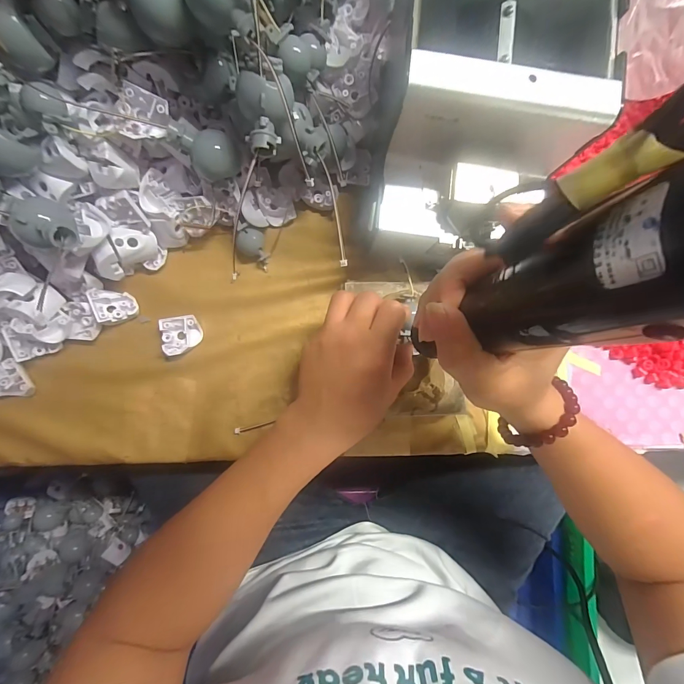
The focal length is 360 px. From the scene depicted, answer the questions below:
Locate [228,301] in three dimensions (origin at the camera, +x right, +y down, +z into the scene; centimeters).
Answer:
(-10.3, -3.7, 32.0)

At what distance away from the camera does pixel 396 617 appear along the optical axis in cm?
29.2

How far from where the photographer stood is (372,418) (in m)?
0.25

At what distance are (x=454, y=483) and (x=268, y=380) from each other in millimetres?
262

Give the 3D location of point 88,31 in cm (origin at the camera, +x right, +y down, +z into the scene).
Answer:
(-16.5, -20.2, 23.1)

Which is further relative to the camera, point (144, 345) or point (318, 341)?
point (144, 345)

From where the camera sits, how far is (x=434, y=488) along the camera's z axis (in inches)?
16.83

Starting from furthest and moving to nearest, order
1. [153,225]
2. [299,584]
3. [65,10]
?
[299,584]
[153,225]
[65,10]

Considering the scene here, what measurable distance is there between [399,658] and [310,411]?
0.16 metres

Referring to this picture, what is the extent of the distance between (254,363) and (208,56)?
22.8 cm

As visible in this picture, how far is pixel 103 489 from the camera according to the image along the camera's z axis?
53.2 centimetres

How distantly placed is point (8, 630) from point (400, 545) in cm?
58.2

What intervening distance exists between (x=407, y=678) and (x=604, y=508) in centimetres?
16.1

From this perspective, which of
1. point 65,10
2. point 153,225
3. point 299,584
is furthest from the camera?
point 299,584

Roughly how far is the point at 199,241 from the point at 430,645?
1.164 ft

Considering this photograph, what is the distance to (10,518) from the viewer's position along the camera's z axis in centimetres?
50.7

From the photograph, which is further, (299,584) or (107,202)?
(299,584)

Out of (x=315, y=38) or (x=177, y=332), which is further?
(x=177, y=332)

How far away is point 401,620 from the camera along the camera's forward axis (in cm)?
29.0

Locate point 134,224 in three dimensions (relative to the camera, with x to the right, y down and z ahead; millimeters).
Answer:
(-167, -95, 286)

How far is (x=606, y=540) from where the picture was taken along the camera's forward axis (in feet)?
0.81

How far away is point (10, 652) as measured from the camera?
1.609 feet

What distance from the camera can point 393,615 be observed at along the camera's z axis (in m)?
0.29
